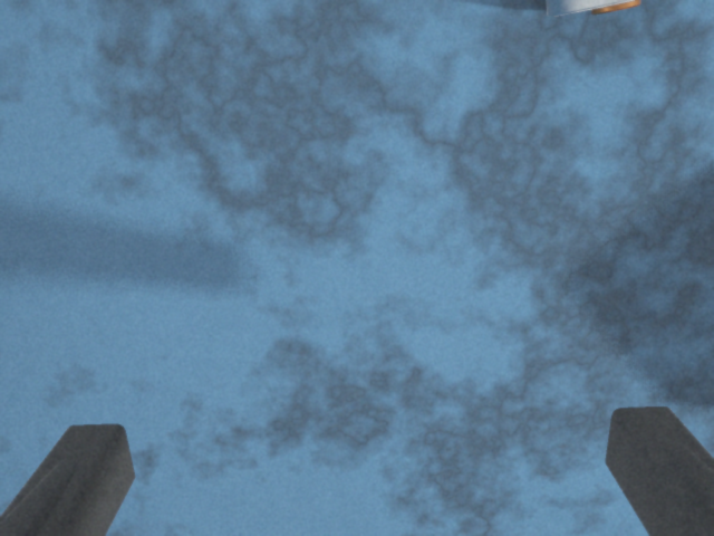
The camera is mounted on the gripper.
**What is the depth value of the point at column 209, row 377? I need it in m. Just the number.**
0.156

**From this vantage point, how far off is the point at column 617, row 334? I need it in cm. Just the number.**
15.5

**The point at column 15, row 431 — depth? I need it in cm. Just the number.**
16.1

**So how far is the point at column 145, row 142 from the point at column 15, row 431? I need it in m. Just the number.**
0.093

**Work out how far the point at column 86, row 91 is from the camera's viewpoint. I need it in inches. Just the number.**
5.1

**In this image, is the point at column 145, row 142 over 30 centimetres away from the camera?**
no

